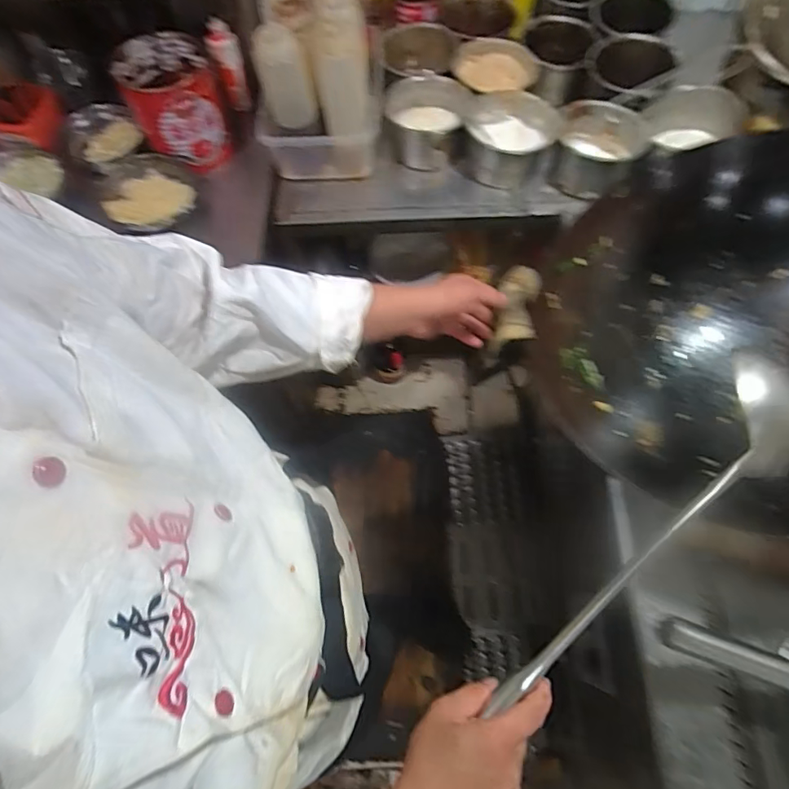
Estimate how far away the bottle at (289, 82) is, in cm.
75.3
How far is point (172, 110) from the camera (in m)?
0.796
